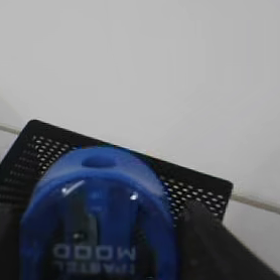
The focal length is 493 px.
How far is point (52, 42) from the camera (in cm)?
36.2
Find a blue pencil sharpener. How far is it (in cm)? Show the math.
Location: (98, 239)
Edge pixels: (19, 237), (175, 237)
Size in pixels = 175 − 19 = 156 px
Actual size ≈ 3.4 cm
Depth = focal length × actual size / size in pixels = 493 × 3.4 / 156 = 10.7 cm
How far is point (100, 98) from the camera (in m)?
0.32
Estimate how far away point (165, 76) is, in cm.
33.4
